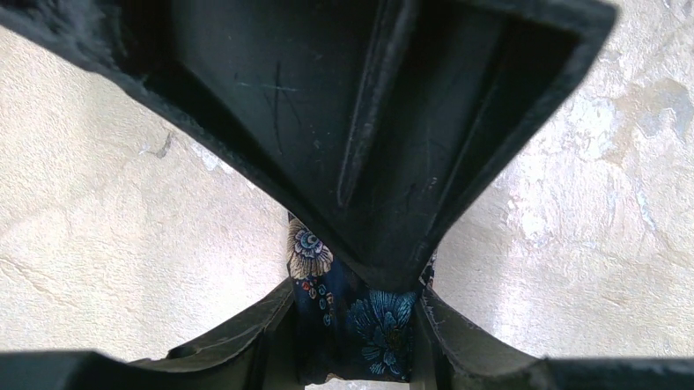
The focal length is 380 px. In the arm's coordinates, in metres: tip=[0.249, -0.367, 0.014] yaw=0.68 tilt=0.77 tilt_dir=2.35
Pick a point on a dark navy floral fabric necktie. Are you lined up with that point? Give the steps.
Dark navy floral fabric necktie: at (353, 334)
Where the gripper would land if it went straight down: (359, 275)
Error right in the picture ≈ 0.004 m
Error up in the picture ≈ -0.007 m
Picture right, in the arm's axes = (cos(yaw), sin(yaw)) = (cos(0.68), sin(0.68)) = (0.778, 0.629)
Picture up, in the arm's axes = (-sin(yaw), cos(yaw)) = (-0.629, 0.778)
Move = error right × picture right + error up × picture up = 0.004 × (0.778, 0.629) + (-0.007) × (-0.629, 0.778) = (0.008, -0.003) m
Target = tip + move = (0.249, -0.367) + (0.008, -0.003) = (0.257, -0.370) m
Distance to move = √(0.008² + (-0.003)²) = 0.009 m
Lined up (within 0.02 m)? 0.009 < 0.02, so yes
